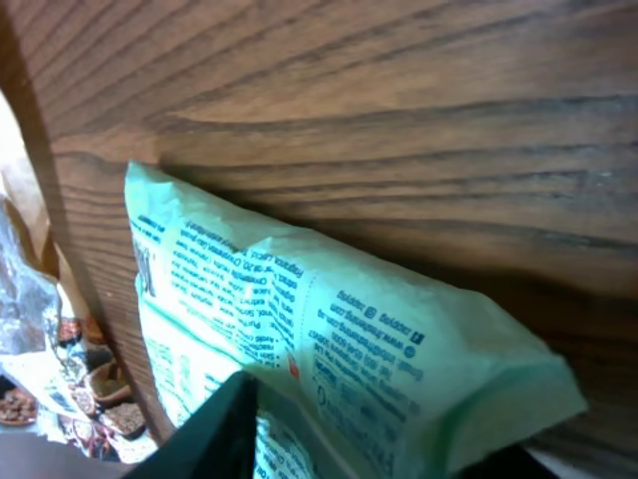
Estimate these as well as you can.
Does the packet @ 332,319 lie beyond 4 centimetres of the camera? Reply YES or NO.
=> YES
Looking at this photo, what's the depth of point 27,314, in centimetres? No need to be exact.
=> 21 centimetres
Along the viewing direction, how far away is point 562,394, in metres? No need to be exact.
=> 0.06 metres
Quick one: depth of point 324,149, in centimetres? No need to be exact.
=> 10 centimetres
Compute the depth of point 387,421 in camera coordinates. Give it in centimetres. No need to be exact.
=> 7 centimetres
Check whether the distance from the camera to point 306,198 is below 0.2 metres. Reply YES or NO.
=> YES
